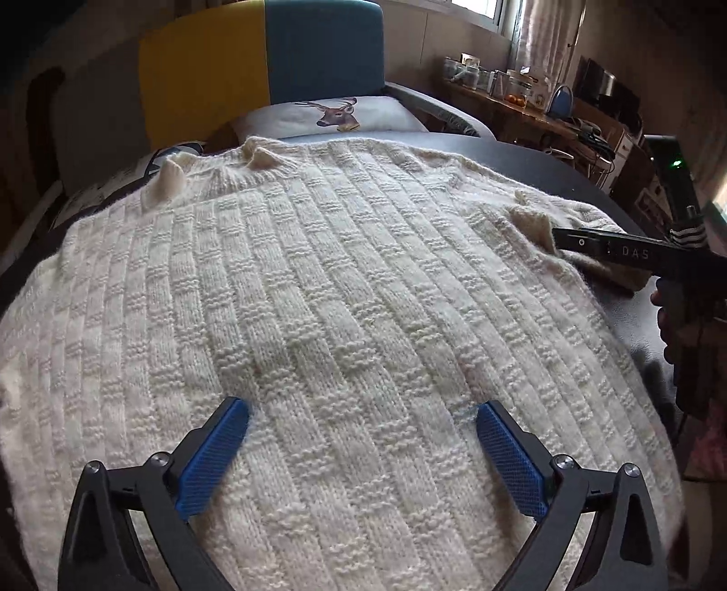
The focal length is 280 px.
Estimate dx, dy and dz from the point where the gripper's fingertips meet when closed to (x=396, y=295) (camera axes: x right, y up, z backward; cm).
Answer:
(1.8, 4.7, -1.2)

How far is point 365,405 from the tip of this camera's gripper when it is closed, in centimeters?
2.4

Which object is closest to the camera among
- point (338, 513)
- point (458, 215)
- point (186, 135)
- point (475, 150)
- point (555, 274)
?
point (338, 513)

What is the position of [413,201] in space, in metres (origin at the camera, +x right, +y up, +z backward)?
(0.040, 0.092, -0.205)

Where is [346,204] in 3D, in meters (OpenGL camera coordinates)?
(-0.011, 0.083, -0.192)

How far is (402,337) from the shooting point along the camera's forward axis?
12.7 cm

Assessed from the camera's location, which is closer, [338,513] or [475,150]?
[338,513]

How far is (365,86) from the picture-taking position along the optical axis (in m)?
0.660

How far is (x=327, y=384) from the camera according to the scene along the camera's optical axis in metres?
0.111

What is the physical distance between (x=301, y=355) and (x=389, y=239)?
9.5 centimetres

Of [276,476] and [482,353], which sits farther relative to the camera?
[482,353]

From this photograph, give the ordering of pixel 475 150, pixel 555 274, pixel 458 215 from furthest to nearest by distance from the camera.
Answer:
pixel 475 150 > pixel 458 215 > pixel 555 274

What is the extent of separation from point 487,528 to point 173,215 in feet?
0.902

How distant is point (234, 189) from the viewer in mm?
197

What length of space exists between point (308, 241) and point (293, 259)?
18mm

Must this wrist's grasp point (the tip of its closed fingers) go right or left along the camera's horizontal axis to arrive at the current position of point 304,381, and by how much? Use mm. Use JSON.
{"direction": "left", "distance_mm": 23}

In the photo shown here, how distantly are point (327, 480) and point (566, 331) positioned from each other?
6.03 inches

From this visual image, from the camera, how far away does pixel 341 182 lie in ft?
0.692

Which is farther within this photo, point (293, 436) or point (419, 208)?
point (419, 208)

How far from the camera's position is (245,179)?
0.674ft

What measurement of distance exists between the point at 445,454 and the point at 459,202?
0.195 metres

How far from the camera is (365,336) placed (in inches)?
4.95

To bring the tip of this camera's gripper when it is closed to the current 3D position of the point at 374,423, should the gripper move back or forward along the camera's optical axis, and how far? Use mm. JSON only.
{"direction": "back", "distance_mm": 28}

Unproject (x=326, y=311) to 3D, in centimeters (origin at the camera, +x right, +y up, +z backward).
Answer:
(-1.7, 0.3, -13.2)

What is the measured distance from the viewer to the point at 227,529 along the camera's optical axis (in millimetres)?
70

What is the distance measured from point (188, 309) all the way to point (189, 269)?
3.2 cm

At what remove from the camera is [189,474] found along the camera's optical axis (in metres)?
0.060
